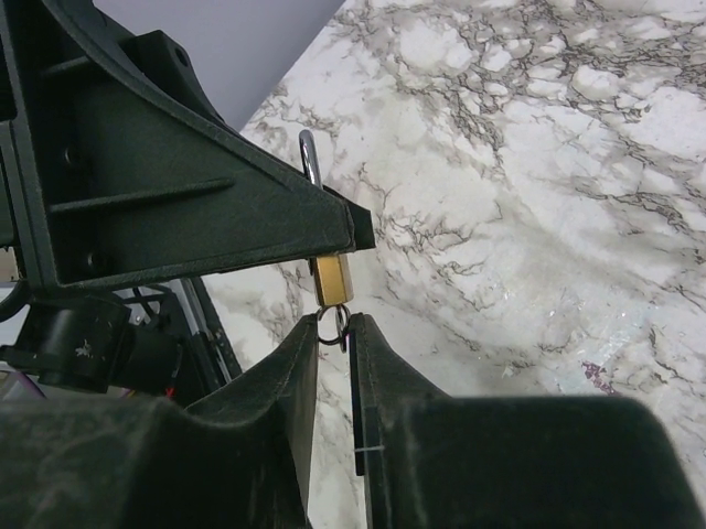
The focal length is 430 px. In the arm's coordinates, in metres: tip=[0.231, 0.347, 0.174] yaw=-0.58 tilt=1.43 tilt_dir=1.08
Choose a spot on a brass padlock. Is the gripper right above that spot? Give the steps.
Brass padlock: at (329, 269)
Where the gripper would land: (339, 324)
Offset right in the picture ≈ 0.015 m, ignoring height (the point only appears left of the landing spot because of the viewpoint)
Offset up in the picture ≈ 0.004 m
Picture right, in the arm's axes = (cos(yaw), sin(yaw)) = (cos(-0.58), sin(-0.58)) = (0.836, -0.548)
Picture up, in the arm's axes = (-sin(yaw), cos(yaw)) = (0.548, 0.836)
Move = offset right × picture right + offset up × picture up = 0.015 × (0.836, -0.548) + 0.004 × (0.548, 0.836) = (0.015, -0.005) m
New position = tip + move = (0.231, 0.347) + (0.015, -0.005) = (0.246, 0.342) m
Distance to move = √(0.015² + (-0.005)²) = 0.016 m
Lined up (within 0.02 m)? 0.016 < 0.02, so yes
